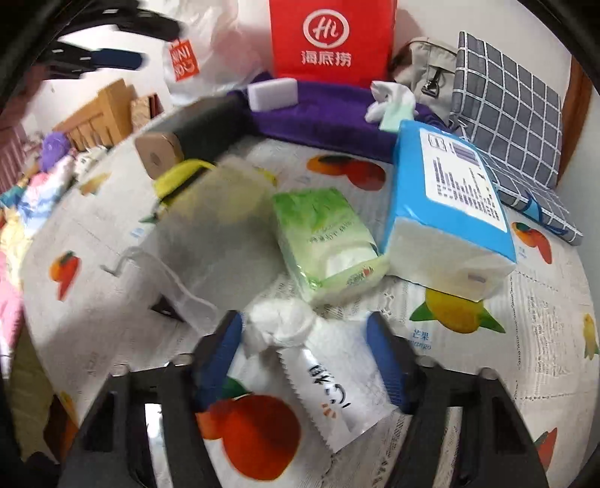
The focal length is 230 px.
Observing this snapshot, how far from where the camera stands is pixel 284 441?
0.09 metres

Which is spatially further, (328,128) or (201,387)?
(328,128)

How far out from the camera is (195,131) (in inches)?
7.60

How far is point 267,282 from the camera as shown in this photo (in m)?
0.15

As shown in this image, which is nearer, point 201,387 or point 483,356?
point 201,387

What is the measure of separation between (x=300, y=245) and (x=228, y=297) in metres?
0.06

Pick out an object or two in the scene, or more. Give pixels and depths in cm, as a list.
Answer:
- translucent pouch [210,221]: 13.3 cm

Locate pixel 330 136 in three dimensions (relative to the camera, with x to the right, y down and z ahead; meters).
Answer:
(0.028, -0.136, 0.238)

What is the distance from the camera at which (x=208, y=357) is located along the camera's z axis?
7.2cm

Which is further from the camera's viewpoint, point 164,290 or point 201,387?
point 164,290

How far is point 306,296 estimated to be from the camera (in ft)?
0.42

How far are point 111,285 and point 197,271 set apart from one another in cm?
10.4

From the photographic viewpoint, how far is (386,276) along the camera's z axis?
6.02 inches

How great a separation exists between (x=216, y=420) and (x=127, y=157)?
0.41 metres

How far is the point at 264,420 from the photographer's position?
0.328ft

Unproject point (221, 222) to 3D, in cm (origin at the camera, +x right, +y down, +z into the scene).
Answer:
(-5.3, -2.1, 13.7)

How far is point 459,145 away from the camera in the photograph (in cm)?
16.4

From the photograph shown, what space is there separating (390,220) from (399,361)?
0.09m
